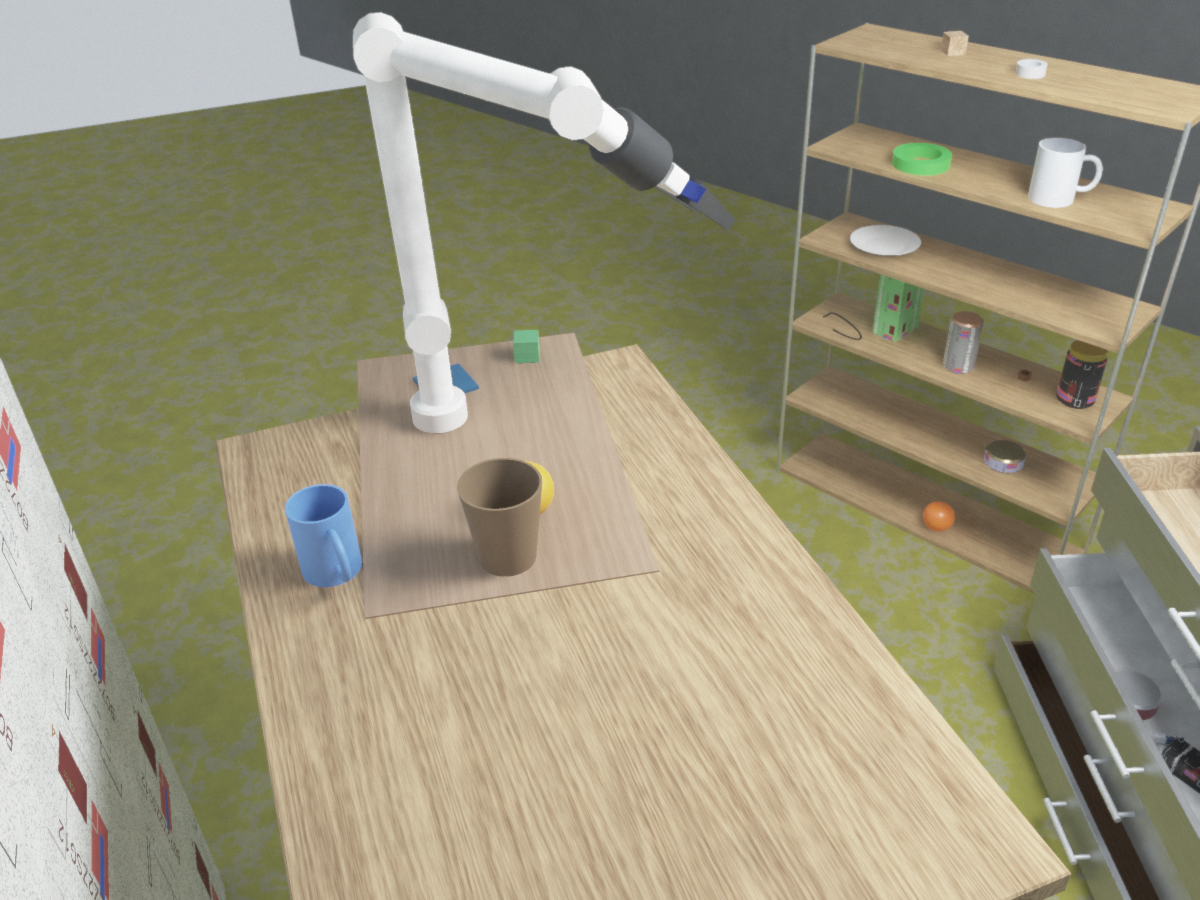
### Estimate the mug at pixel <324, 539>'s real width, not how big it looks in the image. In mm, please. Return JSON.
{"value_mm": 63}

### How wide do my fingers need to spread to hold the cup at pixel <503, 528>, in mm? Return JSON.
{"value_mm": 78}

### How long is the cup at pixel <503, 528> at its longest point, in mm? Return JSON.
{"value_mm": 125}

### How big is the mug at pixel <324, 539> along its longest side, in mm? Return JSON.
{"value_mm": 110}

### Range to the mug at pixel <324, 539>, in mm? Return JSON.
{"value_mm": 1118}

